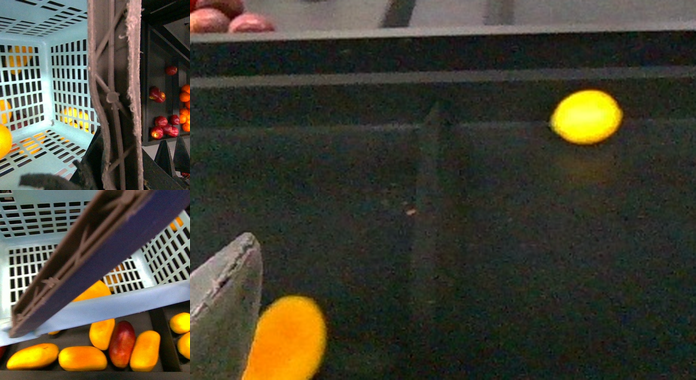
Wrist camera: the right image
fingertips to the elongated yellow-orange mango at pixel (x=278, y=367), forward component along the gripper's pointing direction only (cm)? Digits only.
21.7
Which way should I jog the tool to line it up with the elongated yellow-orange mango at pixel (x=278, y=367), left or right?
left
